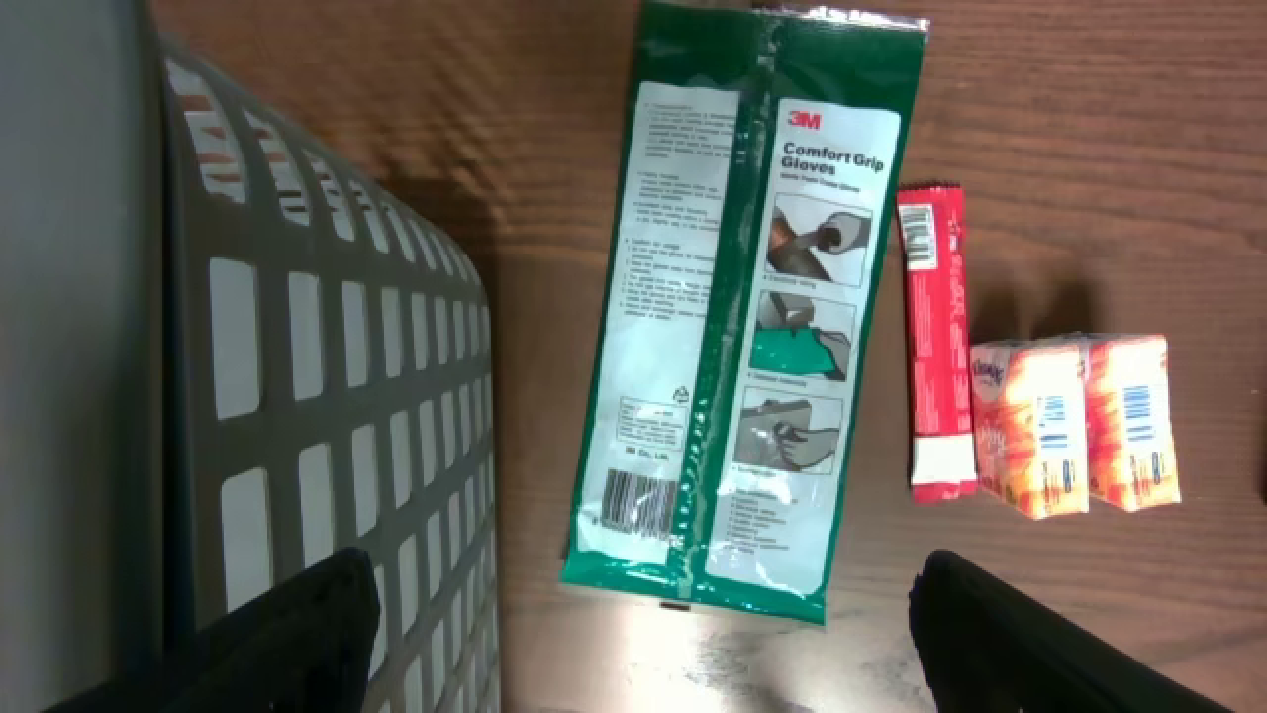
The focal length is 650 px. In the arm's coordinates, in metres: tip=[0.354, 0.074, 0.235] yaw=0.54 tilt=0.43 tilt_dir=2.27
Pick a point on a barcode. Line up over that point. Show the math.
Barcode: pixel (640, 496)
Where the gripper would land: (669, 411)
Offset right in the picture ≈ -0.015 m
Offset up in the picture ≈ -0.044 m
Picture right, in the arm's axes = (cos(yaw), sin(yaw)) = (cos(0.54), sin(0.54)) = (0.858, 0.514)
Picture up, in the arm's axes = (-sin(yaw), cos(yaw)) = (-0.514, 0.858)
Move = offset right · picture right + offset up · picture up = -0.015 · (0.858, 0.514) + (-0.044) · (-0.514, 0.858) = (0.010, -0.045) m
Goal = tip + move = (0.354, 0.074) + (0.010, -0.045) = (0.364, 0.029) m
Length of the move = √(0.010² + (-0.045)²) = 0.046 m
Lined up before moving (within 0.02 m)? 0.046 ≥ 0.02, so no
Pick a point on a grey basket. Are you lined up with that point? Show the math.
Grey basket: pixel (331, 426)
Where the gripper would land: (669, 411)
Offset right in the picture ≈ -0.073 m
Offset up in the picture ≈ 0.016 m (measured parallel to the ground, though from here the point appears below the landing spot)
Picture right, in the arm's axes = (cos(yaw), sin(yaw)) = (cos(0.54), sin(0.54)) = (0.858, 0.514)
Picture up, in the arm's axes = (-sin(yaw), cos(yaw)) = (-0.514, 0.858)
Move = offset right · picture right + offset up · picture up = -0.073 · (0.858, 0.514) + 0.016 · (-0.514, 0.858) = (-0.071, -0.024) m
Goal = tip + move = (0.354, 0.074) + (-0.071, -0.024) = (0.283, 0.050) m
Length of the move = √((-0.071)² + (-0.024)²) = 0.075 m
Lined up (within 0.02 m)? 0.075 ≥ 0.02, so no
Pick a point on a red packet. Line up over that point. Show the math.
Red packet: pixel (931, 204)
Where the gripper would land: (669, 411)
Offset right in the picture ≈ 0.127 m
Offset up in the picture ≈ 0.103 m
Picture right, in the arm's axes = (cos(yaw), sin(yaw)) = (cos(0.54), sin(0.54)) = (0.858, 0.514)
Picture up, in the arm's axes = (-sin(yaw), cos(yaw)) = (-0.514, 0.858)
Move = offset right · picture right + offset up · picture up = 0.127 · (0.858, 0.514) + 0.103 · (-0.514, 0.858) = (0.056, 0.154) m
Goal = tip + move = (0.354, 0.074) + (0.056, 0.154) = (0.410, 0.228) m
Length of the move = √(0.056² + 0.154²) = 0.164 m
Lined up before moving (within 0.02 m)? 0.164 ≥ 0.02, so no
